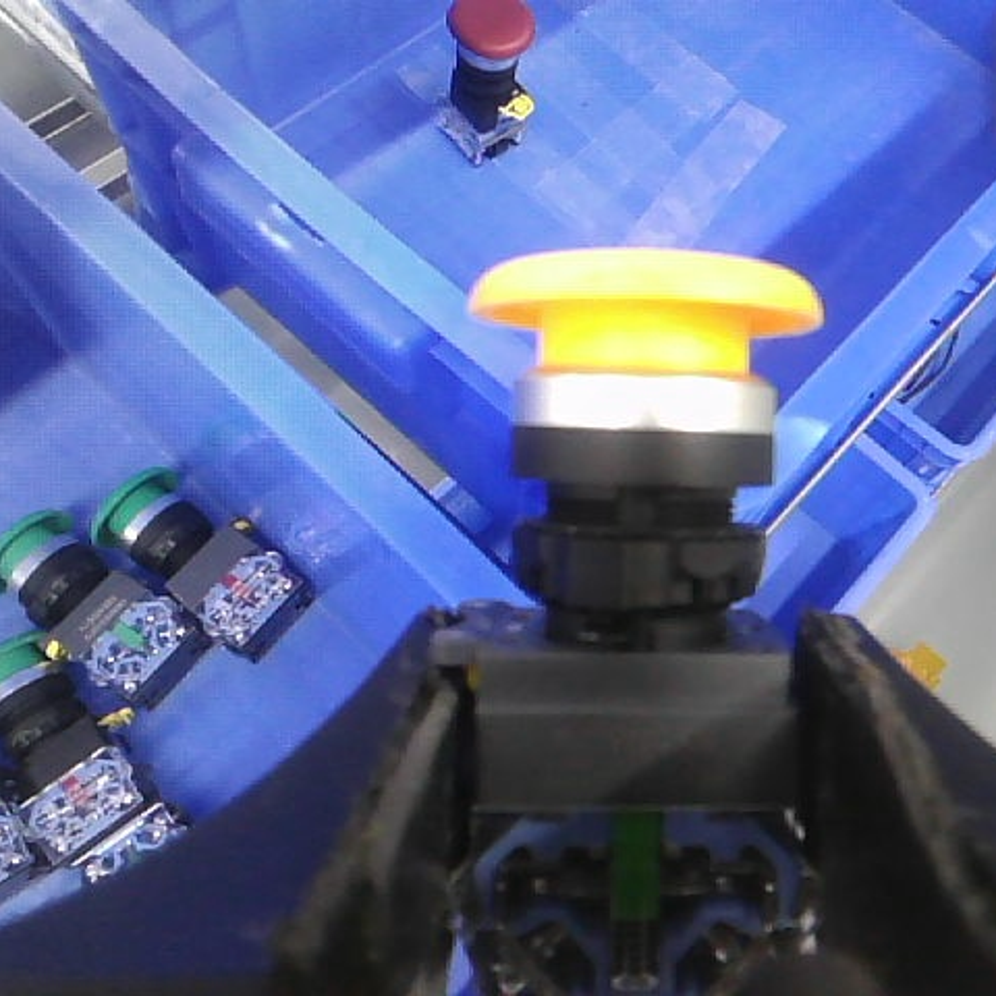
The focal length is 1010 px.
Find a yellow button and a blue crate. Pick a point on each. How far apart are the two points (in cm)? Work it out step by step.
Yellow button: at (611, 310), depth ≈ 10.6 cm
Blue crate: at (831, 140), depth ≈ 56.1 cm
Gap in the image plane ≈ 19.3 cm
Depth gap = 56.1 − 10.6 = 45.5 cm
Straight-line distance = √(gap in the image plane² + depth gap²) = √(19.3² + 45.5²) = 49.4 cm
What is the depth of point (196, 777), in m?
0.37
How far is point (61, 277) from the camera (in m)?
0.33
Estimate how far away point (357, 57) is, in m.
0.51
